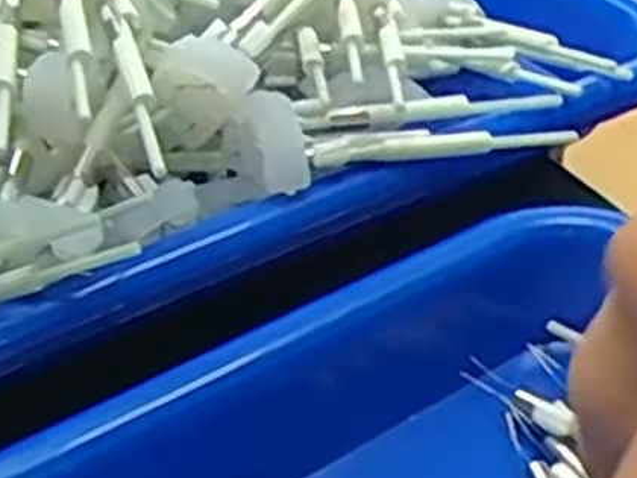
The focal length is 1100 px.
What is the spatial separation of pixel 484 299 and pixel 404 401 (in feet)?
0.092

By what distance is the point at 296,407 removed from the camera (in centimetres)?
21.4

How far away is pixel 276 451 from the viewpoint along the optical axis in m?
0.213

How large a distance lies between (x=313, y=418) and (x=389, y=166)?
61mm

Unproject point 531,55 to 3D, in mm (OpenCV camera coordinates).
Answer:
(54, -47, 285)

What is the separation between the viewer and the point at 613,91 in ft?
0.915

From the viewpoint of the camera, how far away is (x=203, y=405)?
203 millimetres

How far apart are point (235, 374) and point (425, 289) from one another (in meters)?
0.047

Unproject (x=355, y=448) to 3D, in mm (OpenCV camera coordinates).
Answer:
(7, 42, 223)

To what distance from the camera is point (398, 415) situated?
229 millimetres

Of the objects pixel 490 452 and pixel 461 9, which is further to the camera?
pixel 461 9

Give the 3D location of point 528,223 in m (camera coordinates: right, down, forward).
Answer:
(0.045, -0.003, 0.242)

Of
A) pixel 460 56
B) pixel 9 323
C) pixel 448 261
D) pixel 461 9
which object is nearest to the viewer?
pixel 9 323

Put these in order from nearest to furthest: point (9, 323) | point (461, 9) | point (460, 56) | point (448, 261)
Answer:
point (9, 323) → point (448, 261) → point (460, 56) → point (461, 9)

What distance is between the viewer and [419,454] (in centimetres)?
22.1

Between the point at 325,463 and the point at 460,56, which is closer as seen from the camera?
the point at 325,463

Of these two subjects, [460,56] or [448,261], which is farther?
[460,56]

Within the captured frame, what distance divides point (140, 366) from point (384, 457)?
0.180ft

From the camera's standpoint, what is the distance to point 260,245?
0.231m

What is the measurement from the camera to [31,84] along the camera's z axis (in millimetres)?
214

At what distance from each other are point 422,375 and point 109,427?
7.1cm

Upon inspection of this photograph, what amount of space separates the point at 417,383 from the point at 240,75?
0.075 meters

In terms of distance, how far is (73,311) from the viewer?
213mm
